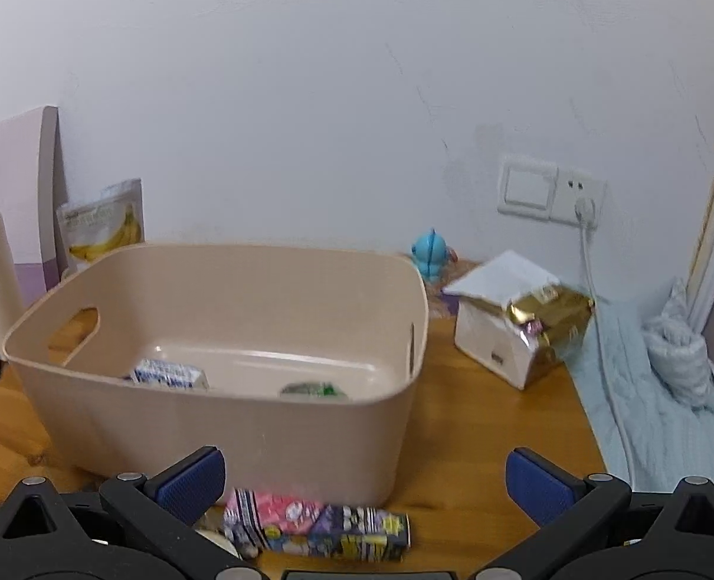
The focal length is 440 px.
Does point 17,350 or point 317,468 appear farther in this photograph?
point 17,350

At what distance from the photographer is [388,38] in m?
0.569

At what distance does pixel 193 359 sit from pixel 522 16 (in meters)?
0.633

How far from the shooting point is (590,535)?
6.2 centimetres

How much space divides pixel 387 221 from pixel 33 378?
0.557m

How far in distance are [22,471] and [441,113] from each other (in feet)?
2.204

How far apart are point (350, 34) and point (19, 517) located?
2.189 feet

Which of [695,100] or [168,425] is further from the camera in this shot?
[695,100]

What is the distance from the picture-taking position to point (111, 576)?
4.7 cm

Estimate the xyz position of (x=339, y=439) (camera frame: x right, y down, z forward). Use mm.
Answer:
(-10, 77, 218)

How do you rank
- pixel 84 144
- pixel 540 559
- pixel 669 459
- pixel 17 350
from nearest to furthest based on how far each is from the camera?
pixel 540 559 < pixel 17 350 < pixel 669 459 < pixel 84 144

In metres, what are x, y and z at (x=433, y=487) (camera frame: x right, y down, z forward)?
(0.056, 0.144, 0.297)

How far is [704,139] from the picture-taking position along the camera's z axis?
0.541 m

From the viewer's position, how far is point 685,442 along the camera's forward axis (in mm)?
388

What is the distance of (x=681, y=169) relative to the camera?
57.4 cm

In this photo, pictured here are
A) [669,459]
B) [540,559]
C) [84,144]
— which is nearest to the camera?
[540,559]

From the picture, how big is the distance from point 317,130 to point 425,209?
0.677ft

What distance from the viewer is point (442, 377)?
0.422 metres

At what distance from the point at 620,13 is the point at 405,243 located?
0.530 meters

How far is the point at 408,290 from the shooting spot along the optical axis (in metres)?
0.361

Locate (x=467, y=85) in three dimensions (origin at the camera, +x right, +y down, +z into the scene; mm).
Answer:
(158, -305, 587)

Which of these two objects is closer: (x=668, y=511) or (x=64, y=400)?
(x=668, y=511)

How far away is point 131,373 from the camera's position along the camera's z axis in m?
0.405
